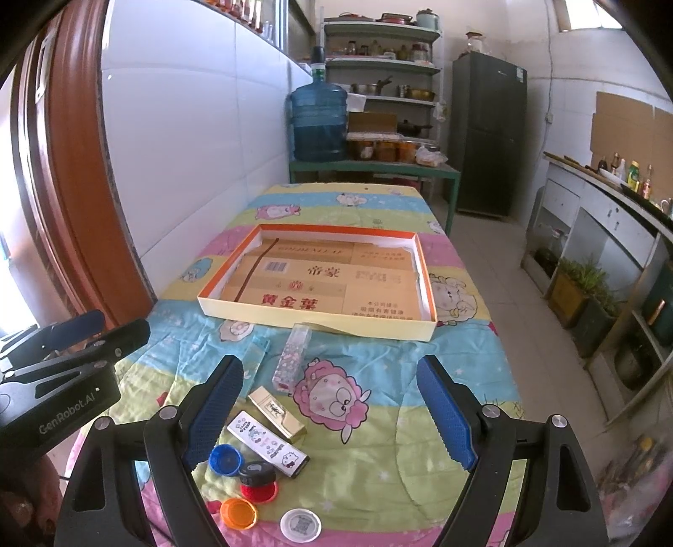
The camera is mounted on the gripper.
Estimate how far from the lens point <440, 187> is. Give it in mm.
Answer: about 2231 mm
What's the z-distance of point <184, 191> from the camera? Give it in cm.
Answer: about 41.3 cm
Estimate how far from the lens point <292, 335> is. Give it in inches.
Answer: about 11.1 in
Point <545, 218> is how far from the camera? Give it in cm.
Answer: about 110.3 cm
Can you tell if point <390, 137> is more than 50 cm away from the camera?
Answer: yes
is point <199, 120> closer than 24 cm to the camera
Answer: no
